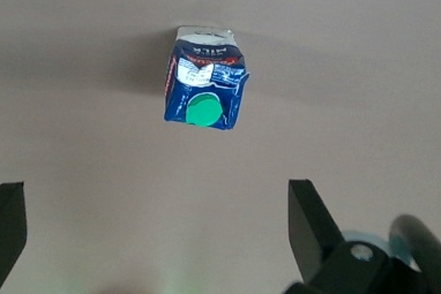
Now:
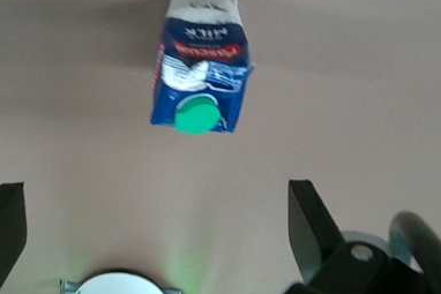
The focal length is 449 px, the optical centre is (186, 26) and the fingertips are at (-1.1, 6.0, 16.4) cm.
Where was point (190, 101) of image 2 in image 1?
[198, 97]
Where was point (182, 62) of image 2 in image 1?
[193, 64]
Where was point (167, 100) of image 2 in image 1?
[179, 98]
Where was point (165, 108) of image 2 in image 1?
[177, 105]
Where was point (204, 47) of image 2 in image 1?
[209, 59]
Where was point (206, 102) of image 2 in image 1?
[211, 98]
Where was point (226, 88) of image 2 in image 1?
[228, 86]
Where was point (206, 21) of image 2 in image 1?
[208, 43]
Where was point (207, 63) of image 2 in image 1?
[212, 65]
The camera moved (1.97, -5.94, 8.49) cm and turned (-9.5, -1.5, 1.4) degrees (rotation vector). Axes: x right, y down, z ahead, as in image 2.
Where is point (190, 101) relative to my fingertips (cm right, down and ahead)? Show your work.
Same point in image 1: (198, 97)
Lens distortion: small
Corrected for the turn = (198, 97) rotated by (9.5, 1.5, -1.4) degrees = (210, 22)
Shift in y = 22 - 101 = -79 px
Pixels from centre = 22 - 26 = -4 px
Depth = (focal length × move down - pixels from centre × move ahead) / shift = (449 × (-5.94) - (-4) × 8.49) / (-79) = (-2667.06 - (-33.96)) / (-79) = -2633.1 / (-79) = 33.3 cm
Right of the camera = (x - centre x) × depth / focal length = (190 - 186) × 33.3 / 449 = 0.3 cm
Down from the camera = (y - centre y) × depth / focal length = (101 - 26) × 33.3 / 449 = 5.6 cm
Offset = (right, down, depth) - fingertips = (0.3, 5.6, 33.3) - (-1.1, 6.0, 16.4) = (1.4, -0.4, 16.9) cm
Between the fingers? no
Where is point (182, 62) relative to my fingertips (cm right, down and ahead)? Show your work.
Same point in image 1: (193, 64)
Lens distortion: small
Corrected for the turn = (193, 64) rotated by (9.5, 1.5, -1.4) degrees = (205, -11)
Shift in y = -11 - 62 = -73 px
Pixels from centre = -11 - 26 = -37 px
Depth = (focal length × move down - pixels from centre × move ahead) / shift = (449 × (-5.94) - (-37) × 8.49) / (-73) = (-2667.06 - (-314.13)) / (-73) = -2352.93 / (-73) = 32.2 cm
Right of the camera = (x - centre x) × depth / focal length = (182 - 186) × 32.2 / 449 = -0.3 cm
Down from the camera = (y - centre y) × depth / focal length = (62 - 26) × 32.2 / 449 = 2.6 cm
Offset = (right, down, depth) - fingertips = (-0.3, 2.6, 32.2) - (-1.1, 6.0, 16.4) = (0.8, -3.4, 15.8) cm
Between the fingers? no
